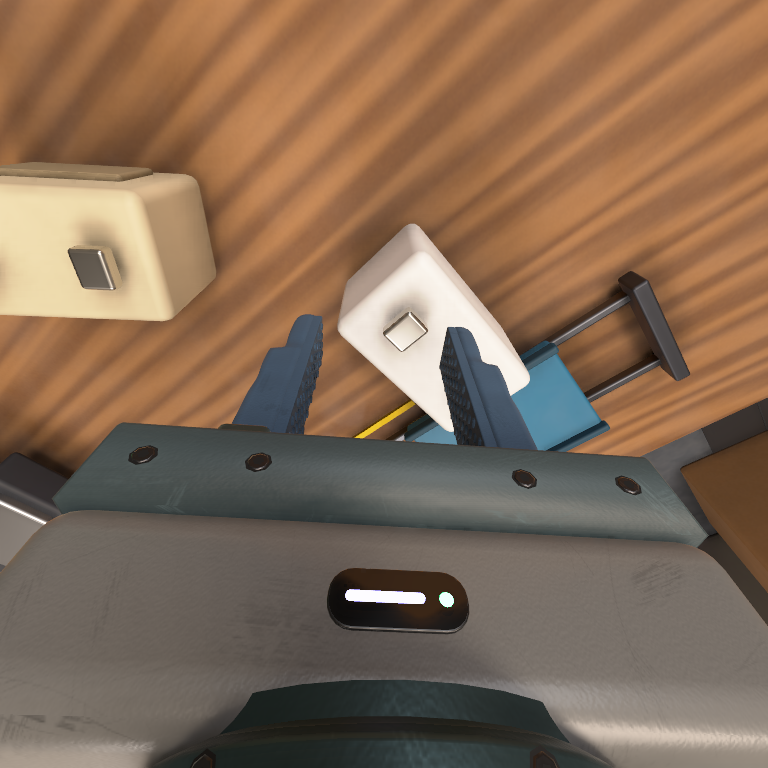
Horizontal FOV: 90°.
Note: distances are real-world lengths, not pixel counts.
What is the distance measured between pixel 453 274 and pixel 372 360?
0.219 feet

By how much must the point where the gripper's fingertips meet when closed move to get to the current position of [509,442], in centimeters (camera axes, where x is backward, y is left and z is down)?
(6.3, -3.3, 3.3)

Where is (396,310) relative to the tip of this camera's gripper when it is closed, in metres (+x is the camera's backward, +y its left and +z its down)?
(-0.023, -0.006, -0.018)

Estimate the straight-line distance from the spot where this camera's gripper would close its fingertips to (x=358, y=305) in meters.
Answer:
0.035

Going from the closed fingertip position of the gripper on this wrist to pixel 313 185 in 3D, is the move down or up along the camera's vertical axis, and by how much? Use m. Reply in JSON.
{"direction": "up", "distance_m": 0.095}

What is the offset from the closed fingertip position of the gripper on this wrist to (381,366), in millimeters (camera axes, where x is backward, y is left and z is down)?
(-42, 1, 9)

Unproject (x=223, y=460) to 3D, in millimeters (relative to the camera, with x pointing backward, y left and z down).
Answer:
(-70, 30, 14)

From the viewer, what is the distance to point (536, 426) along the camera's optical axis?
11.30 inches

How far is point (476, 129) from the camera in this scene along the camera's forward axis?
20.3cm

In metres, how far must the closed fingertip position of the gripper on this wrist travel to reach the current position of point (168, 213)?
0.122

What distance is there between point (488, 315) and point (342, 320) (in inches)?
3.72

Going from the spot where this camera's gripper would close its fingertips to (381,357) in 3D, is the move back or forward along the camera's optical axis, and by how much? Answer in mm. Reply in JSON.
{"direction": "forward", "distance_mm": 38}

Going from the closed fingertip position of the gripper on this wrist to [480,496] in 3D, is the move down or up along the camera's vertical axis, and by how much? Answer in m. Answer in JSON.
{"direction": "down", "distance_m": 0.038}

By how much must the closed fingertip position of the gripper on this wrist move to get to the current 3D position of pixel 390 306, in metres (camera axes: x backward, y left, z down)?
(-0.022, -0.003, -0.020)

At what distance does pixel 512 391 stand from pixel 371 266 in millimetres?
108

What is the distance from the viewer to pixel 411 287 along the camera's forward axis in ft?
0.589

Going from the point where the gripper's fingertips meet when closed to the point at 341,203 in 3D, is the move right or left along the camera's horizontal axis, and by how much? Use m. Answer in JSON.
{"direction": "left", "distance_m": 0.025}

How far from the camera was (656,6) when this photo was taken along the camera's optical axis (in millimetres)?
177

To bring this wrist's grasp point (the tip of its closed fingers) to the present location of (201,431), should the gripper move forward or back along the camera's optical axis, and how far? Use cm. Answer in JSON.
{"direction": "back", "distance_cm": 8.7}

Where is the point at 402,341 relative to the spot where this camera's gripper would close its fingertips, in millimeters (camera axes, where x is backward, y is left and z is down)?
(-21, -9, -2)
